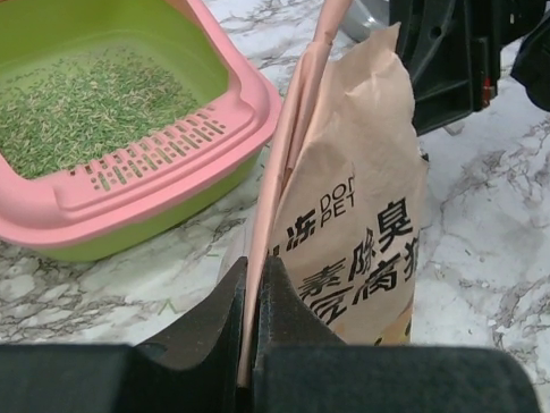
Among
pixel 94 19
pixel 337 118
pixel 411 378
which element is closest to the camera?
pixel 411 378

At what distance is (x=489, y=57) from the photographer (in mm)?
303

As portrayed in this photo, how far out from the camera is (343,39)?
645 millimetres

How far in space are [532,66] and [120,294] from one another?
1.270ft

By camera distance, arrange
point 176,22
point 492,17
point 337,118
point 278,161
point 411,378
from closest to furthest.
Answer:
1. point 411,378
2. point 278,161
3. point 337,118
4. point 492,17
5. point 176,22

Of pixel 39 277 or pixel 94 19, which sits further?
pixel 94 19

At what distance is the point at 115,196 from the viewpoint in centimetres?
33.8

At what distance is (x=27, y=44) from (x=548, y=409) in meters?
0.666

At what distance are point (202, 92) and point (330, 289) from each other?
40.0 cm

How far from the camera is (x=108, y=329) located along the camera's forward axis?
368 mm

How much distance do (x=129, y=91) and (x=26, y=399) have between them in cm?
53.8

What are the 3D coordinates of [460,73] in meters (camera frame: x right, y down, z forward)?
(0.128, -0.091, 0.303)

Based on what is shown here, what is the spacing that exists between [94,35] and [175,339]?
60.5 centimetres

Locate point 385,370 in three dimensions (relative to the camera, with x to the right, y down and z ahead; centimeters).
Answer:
(0.8, 1.2, 3.2)

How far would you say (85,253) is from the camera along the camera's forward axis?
37.2 cm

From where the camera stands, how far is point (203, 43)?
19.49 inches

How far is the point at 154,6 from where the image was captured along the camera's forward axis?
21.37 inches

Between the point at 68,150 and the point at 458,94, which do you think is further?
the point at 68,150

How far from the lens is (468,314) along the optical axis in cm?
39.7

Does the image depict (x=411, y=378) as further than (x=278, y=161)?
No

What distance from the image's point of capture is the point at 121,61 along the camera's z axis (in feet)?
1.880

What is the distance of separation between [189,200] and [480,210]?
30.4cm

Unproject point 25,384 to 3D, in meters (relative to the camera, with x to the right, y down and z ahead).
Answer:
(-0.018, 0.013, 0.031)
